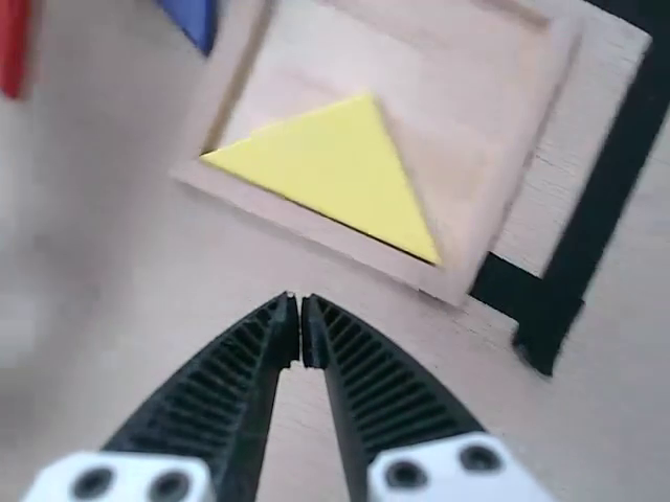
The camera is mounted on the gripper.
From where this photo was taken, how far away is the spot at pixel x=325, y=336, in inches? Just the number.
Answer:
4.4
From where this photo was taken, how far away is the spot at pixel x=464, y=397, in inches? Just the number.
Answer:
7.4
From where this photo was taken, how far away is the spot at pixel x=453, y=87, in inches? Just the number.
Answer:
7.2
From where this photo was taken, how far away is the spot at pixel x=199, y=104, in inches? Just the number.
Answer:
7.0
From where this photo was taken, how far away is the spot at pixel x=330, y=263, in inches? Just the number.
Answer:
7.3
